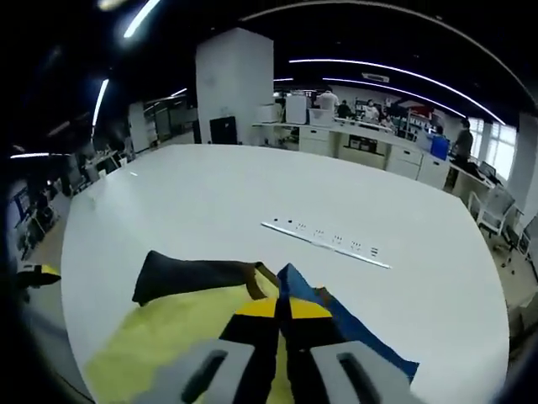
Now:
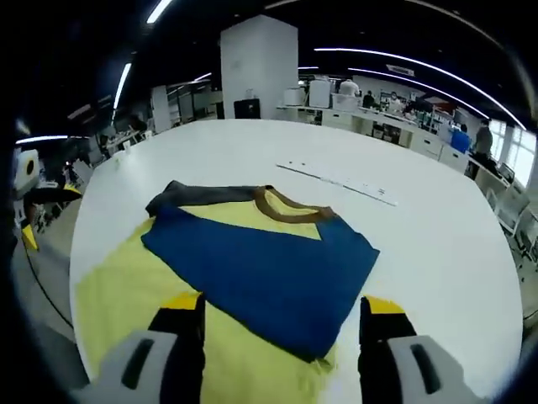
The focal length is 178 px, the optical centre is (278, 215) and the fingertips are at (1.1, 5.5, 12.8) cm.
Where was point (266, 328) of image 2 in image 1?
out of view
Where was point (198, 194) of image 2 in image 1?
[184, 277]
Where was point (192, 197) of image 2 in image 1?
[178, 282]
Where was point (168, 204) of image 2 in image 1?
[154, 294]
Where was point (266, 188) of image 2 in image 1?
[255, 267]
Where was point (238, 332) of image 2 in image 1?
out of view
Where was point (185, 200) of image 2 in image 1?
[171, 287]
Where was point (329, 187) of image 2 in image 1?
[320, 253]
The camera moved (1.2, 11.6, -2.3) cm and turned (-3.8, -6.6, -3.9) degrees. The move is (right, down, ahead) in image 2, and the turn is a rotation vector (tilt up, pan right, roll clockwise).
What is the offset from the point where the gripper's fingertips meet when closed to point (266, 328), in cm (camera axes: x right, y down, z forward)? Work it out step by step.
Match in image 1: out of view, so can't triangulate
Estimated depth ≈ 14.0 cm
Right of the camera ≈ -1.1 cm
Down from the camera ≈ 10.5 cm
From the fingertips = (right, down, depth) - fingertips = (-1.1, 10.5, 14.0) - (1.1, 5.5, 12.8) = (-2.2, 5.0, 1.2) cm
Would closing now pinch that exact spot? no
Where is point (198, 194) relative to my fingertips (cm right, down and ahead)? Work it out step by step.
Match in image 1: (184, 277)
Lens distortion: too large to triangulate
Estimated depth ≈ 30.3 cm
Right of the camera ≈ -14.7 cm
Down from the camera ≈ -3.8 cm
From the fingertips = (right, down, depth) - fingertips = (-14.7, -3.8, 30.3) - (1.1, 5.5, 12.8) = (-15.8, -9.3, 17.5) cm
Would closing now pinch that exact spot? no
